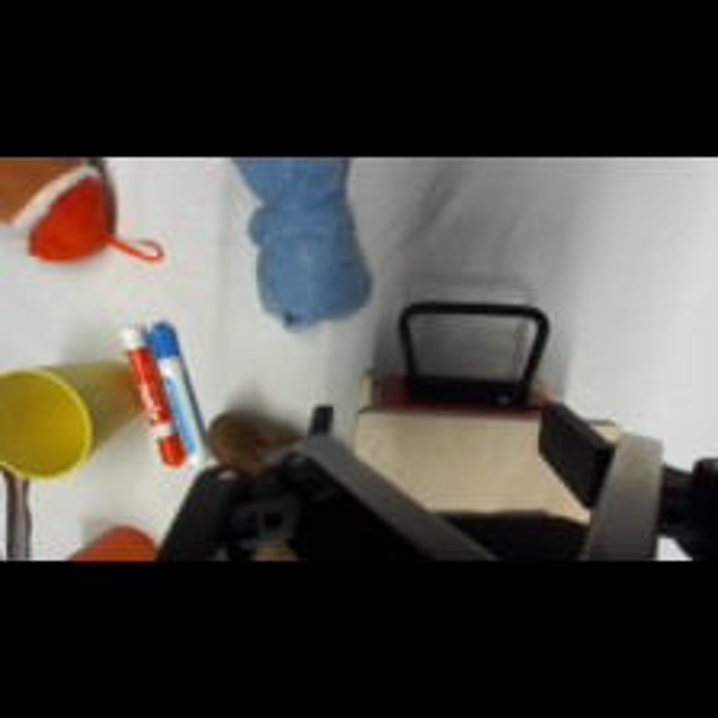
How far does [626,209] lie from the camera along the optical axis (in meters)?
0.297

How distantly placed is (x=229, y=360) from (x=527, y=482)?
0.242 meters

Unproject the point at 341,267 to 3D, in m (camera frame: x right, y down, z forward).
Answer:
(-0.013, -0.067, 0.268)

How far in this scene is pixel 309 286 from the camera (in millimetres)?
263

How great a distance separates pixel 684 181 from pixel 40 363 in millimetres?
537

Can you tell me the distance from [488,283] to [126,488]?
0.363 meters

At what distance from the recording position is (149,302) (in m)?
0.319

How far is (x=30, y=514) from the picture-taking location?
357 millimetres

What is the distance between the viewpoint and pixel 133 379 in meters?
0.323

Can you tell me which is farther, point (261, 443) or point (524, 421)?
point (261, 443)

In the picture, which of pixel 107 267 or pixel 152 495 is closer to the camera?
pixel 107 267

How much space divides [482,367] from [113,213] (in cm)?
32.1

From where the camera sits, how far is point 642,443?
0.346ft

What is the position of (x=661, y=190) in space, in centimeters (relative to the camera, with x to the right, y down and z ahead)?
(22.8, -13.2, 29.4)

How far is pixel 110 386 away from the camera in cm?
29.5

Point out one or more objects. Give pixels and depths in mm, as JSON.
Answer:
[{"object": "blue cloth", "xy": [306, 242], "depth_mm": 259}, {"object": "drawer", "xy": [453, 453], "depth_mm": 221}, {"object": "yellow cup", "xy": [46, 421], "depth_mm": 304}, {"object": "red-and-blue marker", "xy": [152, 392], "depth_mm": 319}]

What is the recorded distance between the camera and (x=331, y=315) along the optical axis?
27.7 cm

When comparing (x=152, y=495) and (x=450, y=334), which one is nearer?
(x=450, y=334)
